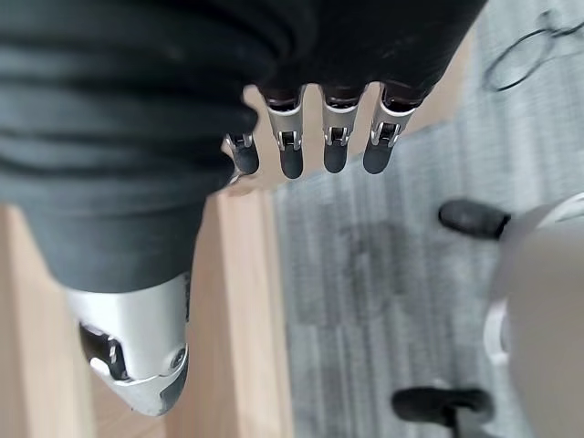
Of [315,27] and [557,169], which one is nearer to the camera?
[315,27]

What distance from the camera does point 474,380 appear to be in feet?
1.806

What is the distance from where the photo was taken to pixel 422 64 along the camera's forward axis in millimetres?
84

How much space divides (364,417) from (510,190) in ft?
1.796

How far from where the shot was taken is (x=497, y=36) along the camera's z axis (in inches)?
21.54

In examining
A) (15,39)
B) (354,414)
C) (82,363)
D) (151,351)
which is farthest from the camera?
(354,414)

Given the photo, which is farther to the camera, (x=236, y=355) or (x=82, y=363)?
(x=236, y=355)

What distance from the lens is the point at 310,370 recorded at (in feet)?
2.281

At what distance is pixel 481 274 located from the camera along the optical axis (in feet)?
1.813

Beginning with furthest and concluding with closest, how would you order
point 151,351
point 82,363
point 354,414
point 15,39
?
1. point 354,414
2. point 82,363
3. point 151,351
4. point 15,39

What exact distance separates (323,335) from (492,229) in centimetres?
40.8

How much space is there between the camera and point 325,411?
2.218 ft

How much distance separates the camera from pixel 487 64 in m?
0.555

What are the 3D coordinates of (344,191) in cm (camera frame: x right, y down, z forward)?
(15.1, -9.6, 67.2)

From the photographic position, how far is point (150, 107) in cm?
4.6

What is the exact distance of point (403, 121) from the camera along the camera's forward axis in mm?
144

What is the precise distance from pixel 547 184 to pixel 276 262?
549 mm

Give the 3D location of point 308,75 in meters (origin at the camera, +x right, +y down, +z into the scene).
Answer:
(0.009, -0.047, 0.087)

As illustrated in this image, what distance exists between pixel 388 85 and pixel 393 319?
598 mm

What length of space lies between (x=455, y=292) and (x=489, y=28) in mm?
512

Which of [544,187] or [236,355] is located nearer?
[544,187]

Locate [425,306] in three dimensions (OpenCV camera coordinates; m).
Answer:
(0.297, 0.150, 0.592)

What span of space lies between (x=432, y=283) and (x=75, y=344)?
0.607 m
